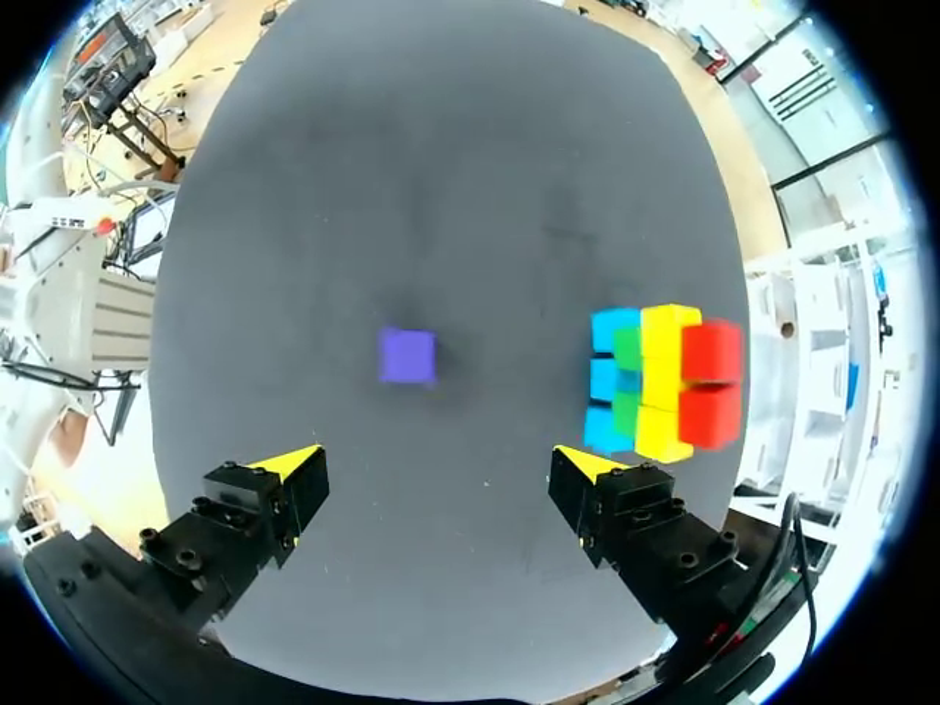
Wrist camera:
If I stand where the camera is, which way do I move my hand to go from the red cube at (713, 345) to the purple cube at (406, 351), right or left?
Left.
As the camera sees it, on which side, left or right, is the purple cube at (406, 351) free to be touched without a sideways swipe also catching the yellow cube at (664, 322)?
Left.
If an ultrasonic sensor beside the lens pinged both, which echo would return first: the green cube at (627, 351) or the red cube at (713, 345)?
The red cube.
